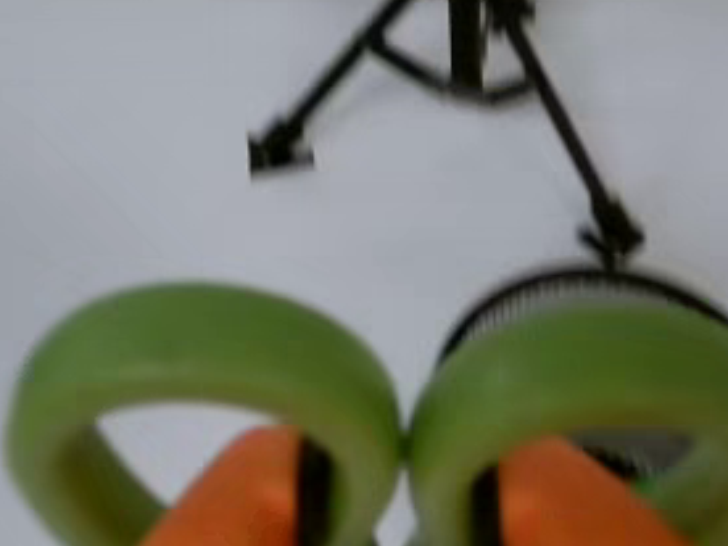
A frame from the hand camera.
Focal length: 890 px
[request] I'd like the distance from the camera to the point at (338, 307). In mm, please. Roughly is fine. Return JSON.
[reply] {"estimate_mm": 380}
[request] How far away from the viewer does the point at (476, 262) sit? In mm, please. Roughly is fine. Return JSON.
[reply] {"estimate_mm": 385}
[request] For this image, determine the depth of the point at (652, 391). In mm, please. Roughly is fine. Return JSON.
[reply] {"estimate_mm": 74}
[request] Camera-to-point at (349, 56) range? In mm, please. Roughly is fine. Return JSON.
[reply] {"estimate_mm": 398}
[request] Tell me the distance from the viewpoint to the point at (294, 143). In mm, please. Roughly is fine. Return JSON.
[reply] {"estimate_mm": 429}
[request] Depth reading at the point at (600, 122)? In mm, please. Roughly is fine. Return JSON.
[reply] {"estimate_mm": 439}
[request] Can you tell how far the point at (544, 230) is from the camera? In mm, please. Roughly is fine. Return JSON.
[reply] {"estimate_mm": 392}
